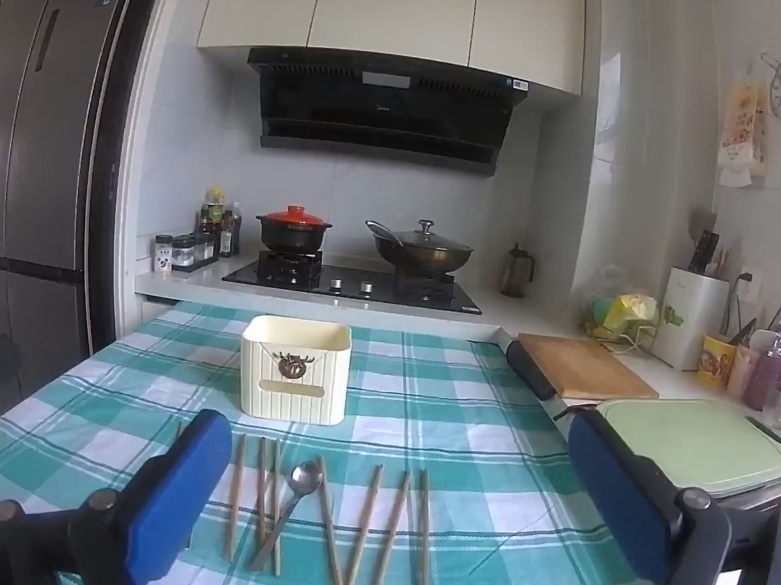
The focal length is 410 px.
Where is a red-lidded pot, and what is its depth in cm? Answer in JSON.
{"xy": [292, 231], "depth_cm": 122.9}
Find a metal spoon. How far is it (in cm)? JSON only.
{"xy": [307, 476], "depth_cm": 44.4}
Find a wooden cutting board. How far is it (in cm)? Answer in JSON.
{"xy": [580, 369], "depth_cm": 73.8}
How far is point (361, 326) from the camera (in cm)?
104.4
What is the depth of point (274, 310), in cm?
102.9
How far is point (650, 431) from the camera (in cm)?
51.2
